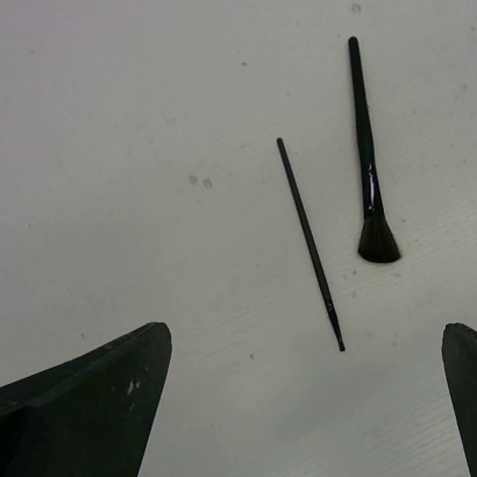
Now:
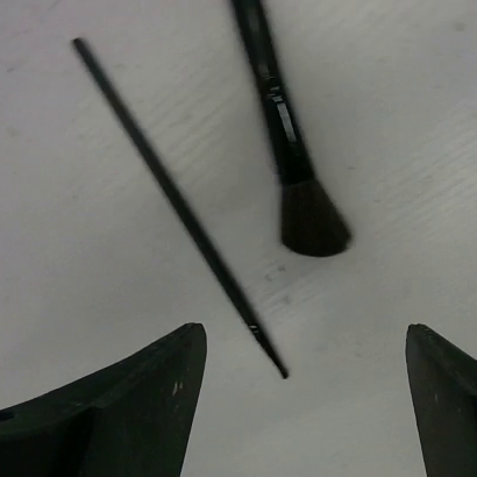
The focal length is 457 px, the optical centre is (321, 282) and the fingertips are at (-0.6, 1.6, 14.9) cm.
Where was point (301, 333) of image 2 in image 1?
[359, 320]
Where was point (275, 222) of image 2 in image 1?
[356, 241]
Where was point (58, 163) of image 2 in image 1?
[246, 192]
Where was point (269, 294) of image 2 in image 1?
[343, 288]
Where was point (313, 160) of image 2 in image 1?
[384, 208]
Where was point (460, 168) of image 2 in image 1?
[465, 229]
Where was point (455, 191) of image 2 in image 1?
[462, 242]
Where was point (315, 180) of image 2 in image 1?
[384, 219]
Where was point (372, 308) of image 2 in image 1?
[408, 310]
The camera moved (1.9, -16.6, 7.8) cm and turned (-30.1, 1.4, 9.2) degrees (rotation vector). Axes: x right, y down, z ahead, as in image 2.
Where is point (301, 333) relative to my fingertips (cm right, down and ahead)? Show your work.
Match in image 1: (359, 320)
Lens distortion: small
Without the rotation = (359, 320) rotated by (30.1, -1.4, -9.2) degrees = (336, 60)
Shift in y = 60 - 333 = -273 px
Pixels from centre = 60 - 282 = -222 px
Depth = (focal length * move down - pixels from centre * move ahead) / shift = (457 * (-16.6) - (-222) * 7.8) / (-273) = (-7586.2 - (-1731.6)) / (-273) = -5854.6 / (-273) = 21.4 cm
Right of the camera = (x - centre x) * depth / focal length = (301 - 321) * 21.4 / 457 = -0.9 cm
Down from the camera = (y - centre y) * depth / focal length = (333 - 282) * 21.4 / 457 = 2.4 cm
Offset = (right, down, depth) - fingertips = (-0.9, 2.4, 21.4) - (-0.6, 1.6, 14.9) = (-0.3, 0.8, 6.5) cm
Between the fingers? no
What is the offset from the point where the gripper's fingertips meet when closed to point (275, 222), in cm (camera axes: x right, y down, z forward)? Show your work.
Match in image 1: (356, 241)
Lens distortion: small
Without the rotation = (356, 241) rotated by (30.1, -1.4, -9.2) degrees = (320, -45)
Shift in y = -45 - 222 = -267 px
Pixels from centre = -45 - 282 = -327 px
Depth = (focal length * move down - pixels from centre * move ahead) / shift = (457 * (-16.6) - (-327) * 7.8) / (-267) = (-7586.2 - (-2550.6)) / (-267) = -5035.6 / (-267) = 18.9 cm
Right of the camera = (x - centre x) * depth / focal length = (275 - 321) * 18.9 / 457 = -1.9 cm
Down from the camera = (y - centre y) * depth / focal length = (222 - 282) * 18.9 / 457 = -2.5 cm
Offset = (right, down, depth) - fingertips = (-1.9, -2.5, 18.9) - (-0.6, 1.6, 14.9) = (-1.3, -4.1, 4.0) cm
Between the fingers? no
